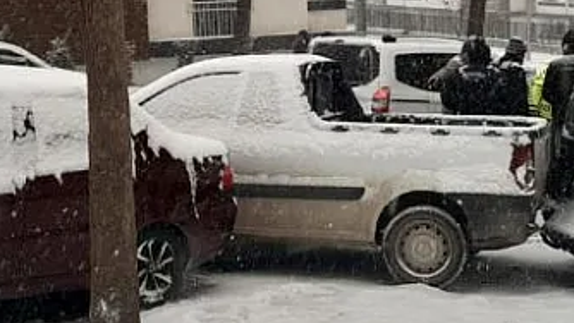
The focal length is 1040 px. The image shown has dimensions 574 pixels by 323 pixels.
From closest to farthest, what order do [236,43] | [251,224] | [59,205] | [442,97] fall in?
1. [59,205]
2. [251,224]
3. [442,97]
4. [236,43]

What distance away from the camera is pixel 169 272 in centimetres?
732

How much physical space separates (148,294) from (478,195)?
248cm

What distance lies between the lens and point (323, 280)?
803 centimetres

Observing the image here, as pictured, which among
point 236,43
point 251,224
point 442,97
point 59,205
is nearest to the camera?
point 59,205

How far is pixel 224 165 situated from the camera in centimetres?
760

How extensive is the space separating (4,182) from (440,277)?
3.25m

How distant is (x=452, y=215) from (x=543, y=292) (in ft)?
2.87

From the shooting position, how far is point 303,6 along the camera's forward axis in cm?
3121

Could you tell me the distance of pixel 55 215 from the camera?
674cm

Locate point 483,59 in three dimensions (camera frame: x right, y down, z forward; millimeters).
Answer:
(1925, -999, 10038)

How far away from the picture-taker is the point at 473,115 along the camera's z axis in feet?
31.3

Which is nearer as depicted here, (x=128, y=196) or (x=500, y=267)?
(x=128, y=196)

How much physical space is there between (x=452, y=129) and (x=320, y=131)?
1009mm

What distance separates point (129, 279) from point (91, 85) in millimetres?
939

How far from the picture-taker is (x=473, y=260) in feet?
29.3

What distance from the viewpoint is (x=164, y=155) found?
730cm

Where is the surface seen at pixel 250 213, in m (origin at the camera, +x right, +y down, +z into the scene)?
(-0.28, 0.40, 8.10)

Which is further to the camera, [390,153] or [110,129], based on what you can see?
[390,153]

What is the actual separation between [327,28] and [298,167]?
26.3 meters

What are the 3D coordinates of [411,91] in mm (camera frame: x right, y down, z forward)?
(1519, -847, 12566)

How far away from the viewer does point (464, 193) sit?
7.64m
